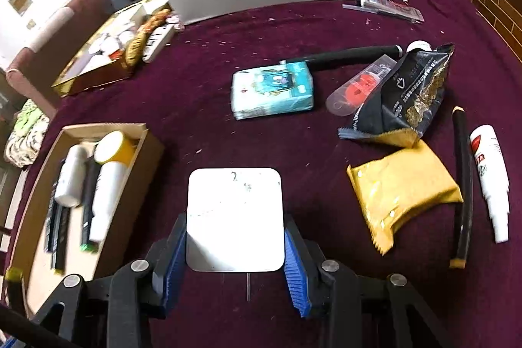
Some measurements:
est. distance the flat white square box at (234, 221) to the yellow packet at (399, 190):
11 centimetres
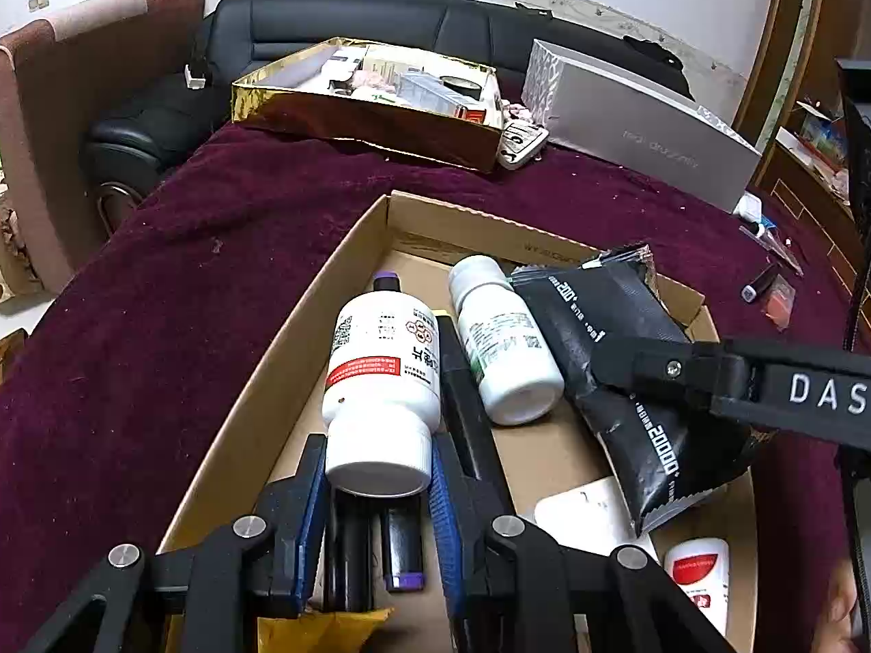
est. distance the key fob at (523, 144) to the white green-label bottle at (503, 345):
27 centimetres
